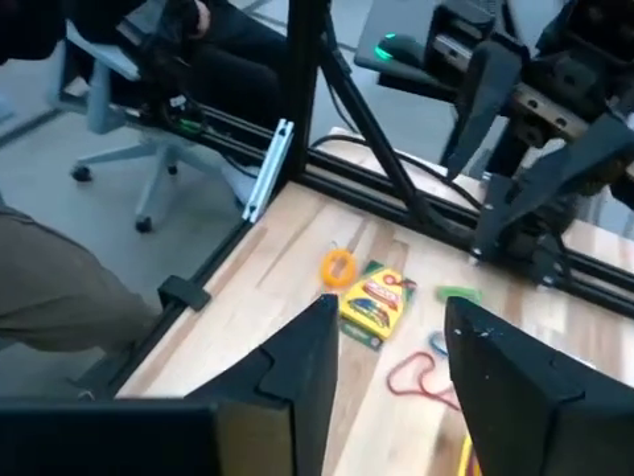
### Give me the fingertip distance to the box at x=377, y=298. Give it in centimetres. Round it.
~44 centimetres

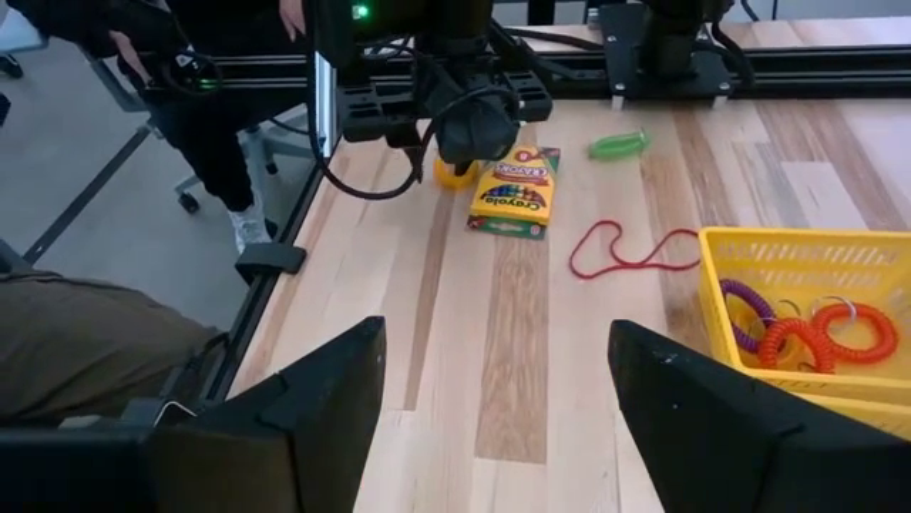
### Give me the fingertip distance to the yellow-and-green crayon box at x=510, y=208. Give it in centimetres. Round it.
~32 centimetres

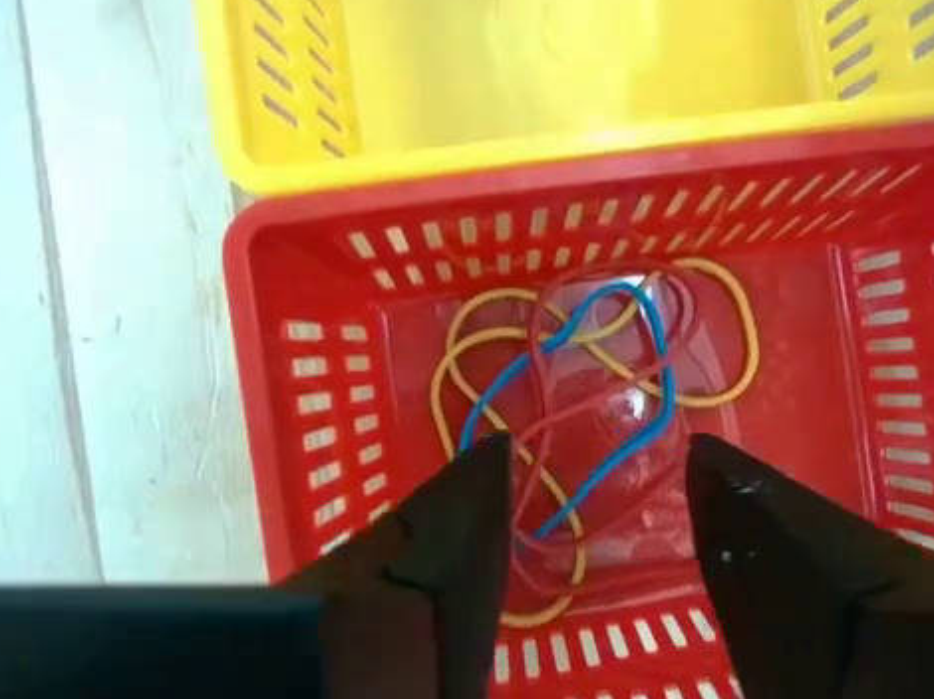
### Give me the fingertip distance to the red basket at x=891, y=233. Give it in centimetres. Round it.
~10 centimetres

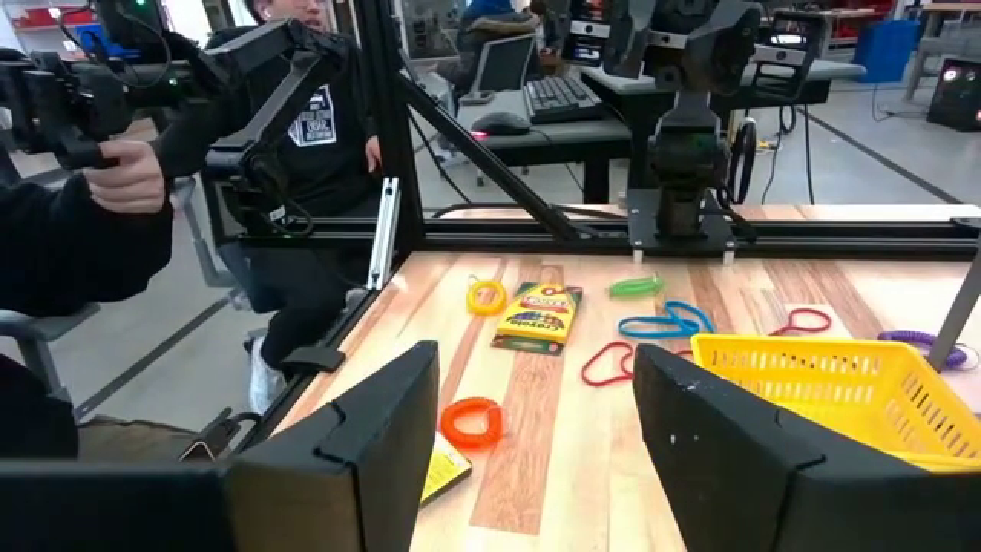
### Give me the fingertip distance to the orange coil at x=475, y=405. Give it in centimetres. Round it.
~32 centimetres

